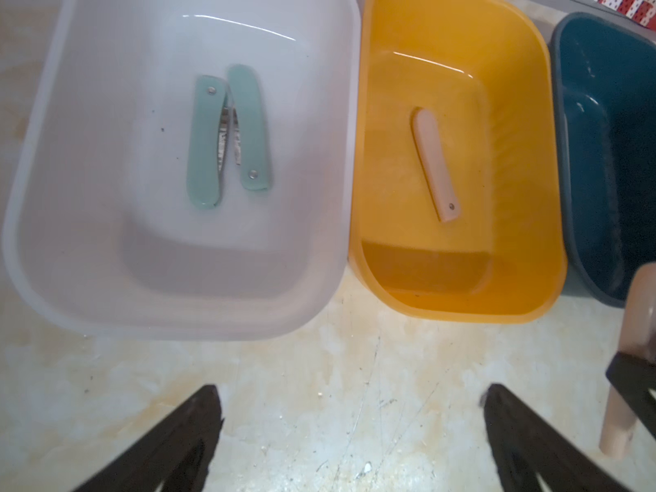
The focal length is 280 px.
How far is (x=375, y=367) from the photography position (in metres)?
0.22

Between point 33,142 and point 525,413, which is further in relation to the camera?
point 33,142

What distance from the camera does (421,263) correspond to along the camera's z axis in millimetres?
236

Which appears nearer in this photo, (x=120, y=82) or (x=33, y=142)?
(x=33, y=142)

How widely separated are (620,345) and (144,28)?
346mm

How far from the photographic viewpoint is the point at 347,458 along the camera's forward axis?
8.16 inches

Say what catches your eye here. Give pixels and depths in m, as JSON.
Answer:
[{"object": "white box", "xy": [81, 192], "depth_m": 0.164}]

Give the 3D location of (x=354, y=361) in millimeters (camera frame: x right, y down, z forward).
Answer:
(22, 86, 218)

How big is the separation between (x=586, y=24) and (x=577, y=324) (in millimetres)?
266

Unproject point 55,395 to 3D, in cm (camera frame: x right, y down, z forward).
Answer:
(-16.8, 8.7, 18.5)

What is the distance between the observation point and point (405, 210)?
9.42 inches

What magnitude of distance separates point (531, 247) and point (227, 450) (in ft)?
0.89

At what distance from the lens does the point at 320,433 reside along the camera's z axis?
0.21 m

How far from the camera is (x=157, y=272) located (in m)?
0.20

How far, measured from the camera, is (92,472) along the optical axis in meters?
0.18

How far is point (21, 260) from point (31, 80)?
15.1 cm

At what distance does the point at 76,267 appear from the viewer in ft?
0.52

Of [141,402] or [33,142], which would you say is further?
[141,402]
